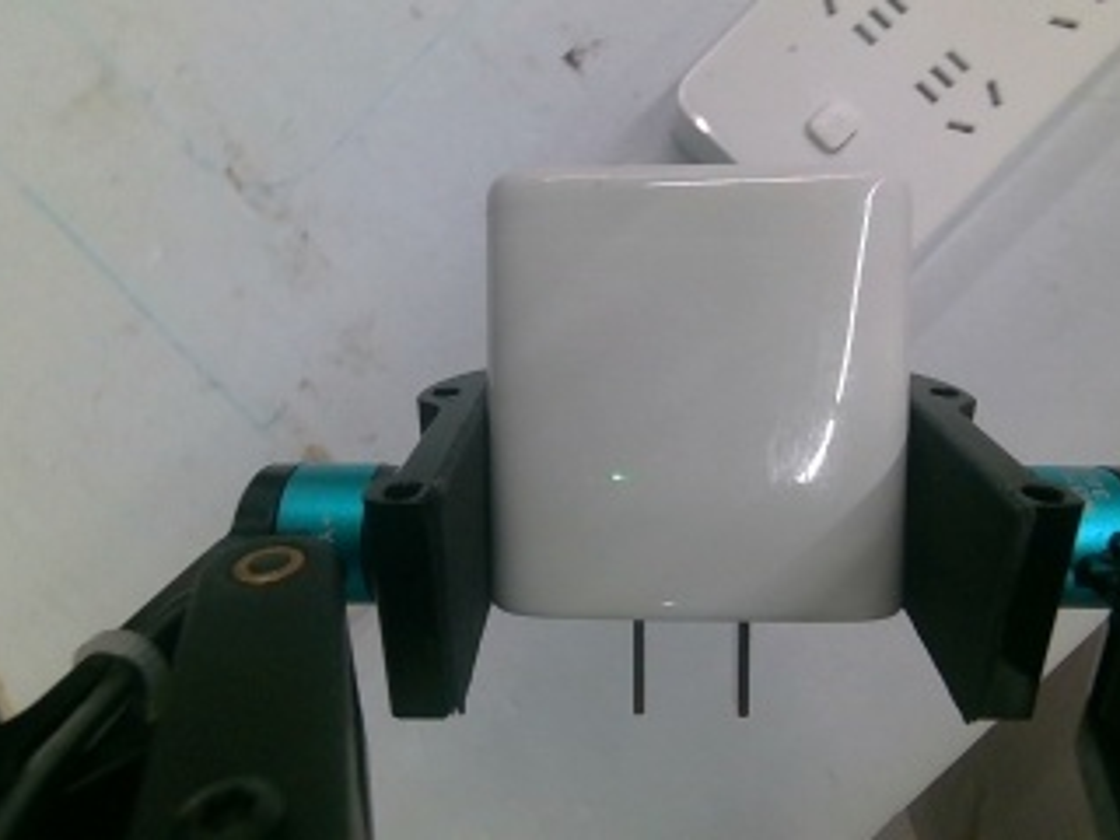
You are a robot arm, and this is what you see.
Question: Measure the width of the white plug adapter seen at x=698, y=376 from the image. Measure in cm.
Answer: 5.1 cm

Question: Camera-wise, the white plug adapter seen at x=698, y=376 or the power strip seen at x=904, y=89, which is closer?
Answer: The white plug adapter

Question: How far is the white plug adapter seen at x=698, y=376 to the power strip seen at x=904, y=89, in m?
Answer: 0.178 m

